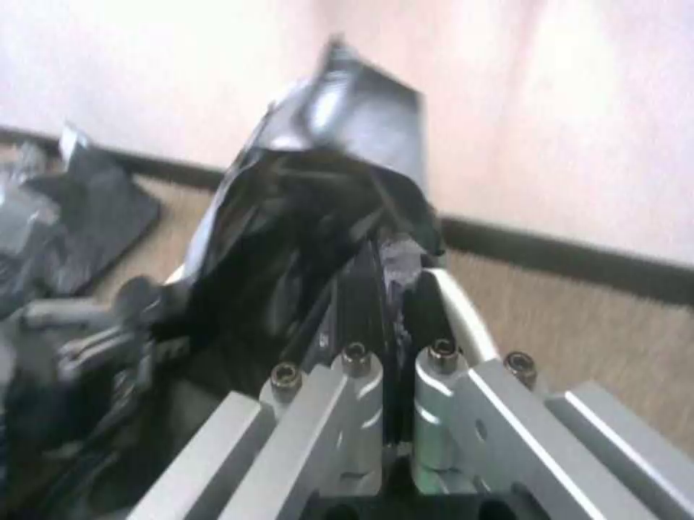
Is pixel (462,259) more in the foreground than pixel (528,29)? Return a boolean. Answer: False
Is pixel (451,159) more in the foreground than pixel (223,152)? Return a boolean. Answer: True
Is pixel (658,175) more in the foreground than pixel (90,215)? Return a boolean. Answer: True
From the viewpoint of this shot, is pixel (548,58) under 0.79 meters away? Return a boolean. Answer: True
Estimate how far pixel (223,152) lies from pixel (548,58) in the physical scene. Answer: 0.549 meters
